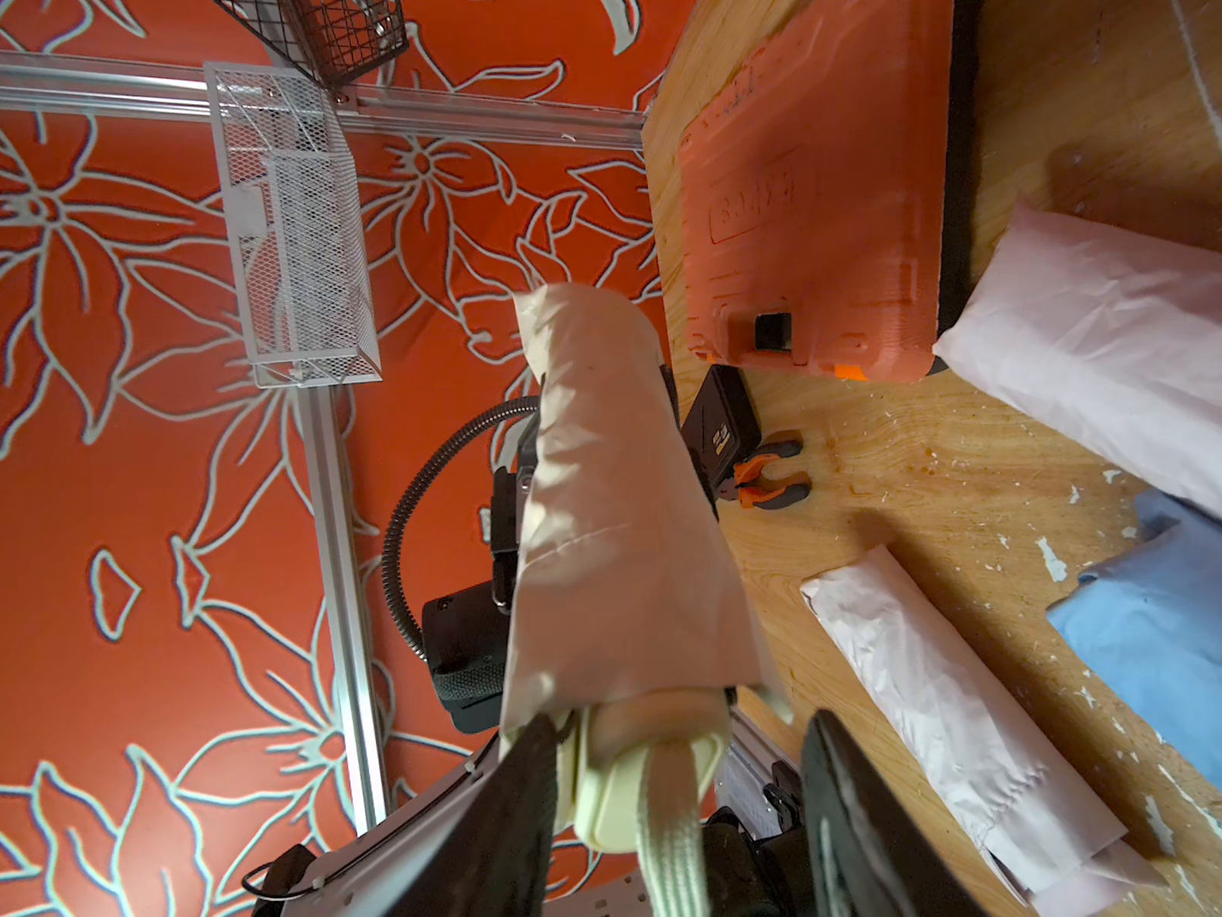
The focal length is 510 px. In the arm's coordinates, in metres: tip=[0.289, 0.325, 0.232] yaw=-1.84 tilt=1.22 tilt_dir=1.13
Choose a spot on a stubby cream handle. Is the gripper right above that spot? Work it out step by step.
Stubby cream handle: at (617, 795)
Going straight down, the gripper lands at: (688, 740)
Error right in the image: about -0.001 m
Error up in the image: about -0.008 m
Image right, in the arm's axes = (cos(yaw), sin(yaw)) = (cos(-1.84), sin(-1.84)) = (-0.266, -0.964)
Image up, in the arm's axes = (-sin(yaw), cos(yaw)) = (0.964, -0.266)
Move = error right * image right + error up * image up = -0.001 * (-0.266, -0.964) + (-0.008) * (0.964, -0.266) = (-0.007, 0.003) m
New position = tip + move = (0.289, 0.325) + (-0.007, 0.003) = (0.282, 0.328) m
Length of the move = sqrt((-0.007)^2 + 0.003^2) = 0.008 m
Lined up (within 0.02 m)? 0.008 < 0.02, so yes
